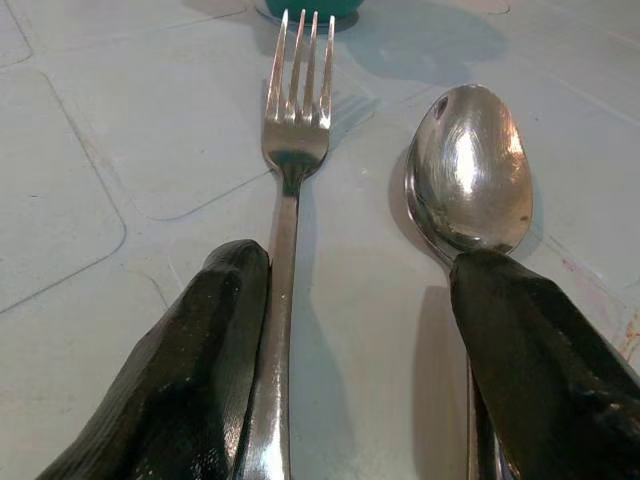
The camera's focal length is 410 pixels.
the spot at pixel (438, 374) / the fork @ (291, 200) distance: 6.2 centimeters.
the fork @ (291, 200) depth from viewpoint: 12.1 centimeters.
sensor-to-spot at pixel (449, 344) distance: 9.8 centimeters.
3D distance between the spot at pixel (599, 319) and the spot at pixel (240, 407): 9.5 centimeters.
